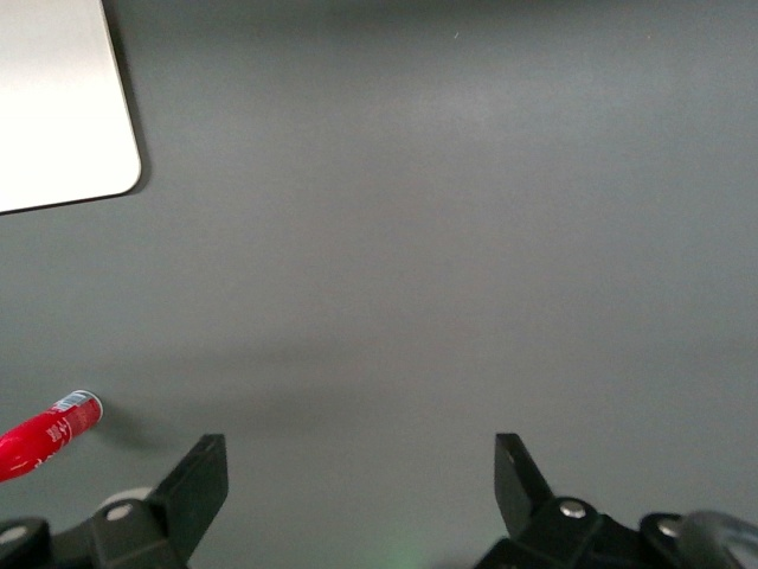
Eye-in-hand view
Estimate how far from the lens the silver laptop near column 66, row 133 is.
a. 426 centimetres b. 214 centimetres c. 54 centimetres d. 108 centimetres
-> c
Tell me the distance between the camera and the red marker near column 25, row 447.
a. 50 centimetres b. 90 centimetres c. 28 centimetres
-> a
